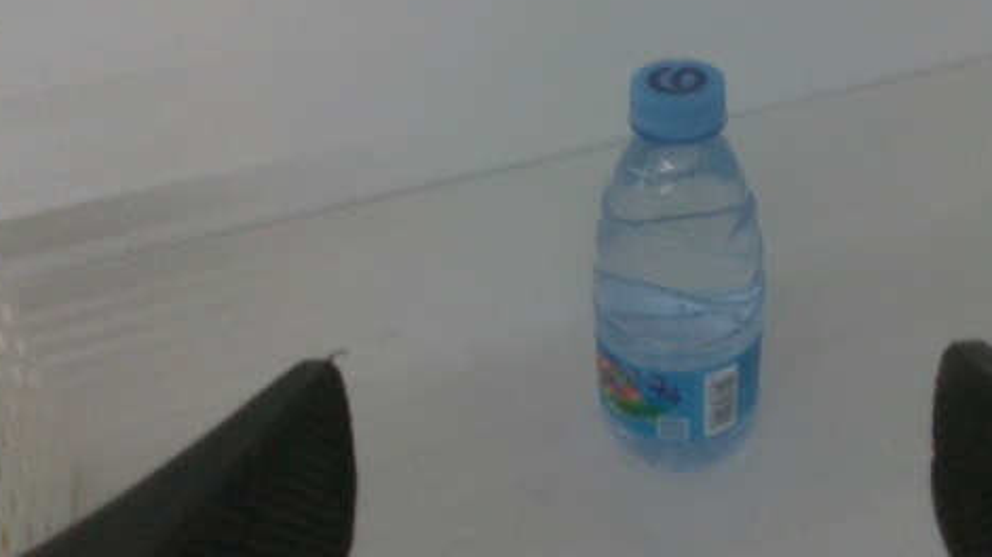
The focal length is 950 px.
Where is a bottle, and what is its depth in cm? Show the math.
Location: (678, 296)
Opposite edges: (596, 264), (760, 264)
Apparent span = 760 − 596 = 164 px
True span ≈ 5.8 cm
Distance = focal length × true span / apparent span = 950 × 5.8 / 164 = 33.6 cm
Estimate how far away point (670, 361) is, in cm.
33.9
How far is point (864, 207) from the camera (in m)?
0.514
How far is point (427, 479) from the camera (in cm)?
38.3
